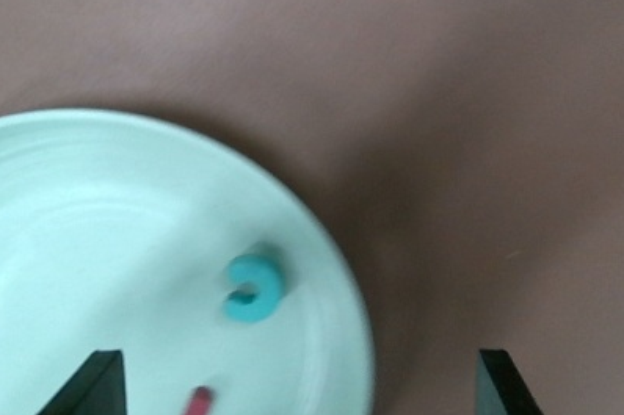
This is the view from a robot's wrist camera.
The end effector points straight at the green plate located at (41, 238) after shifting 4.0 inches to the left and 0.7 inches up.
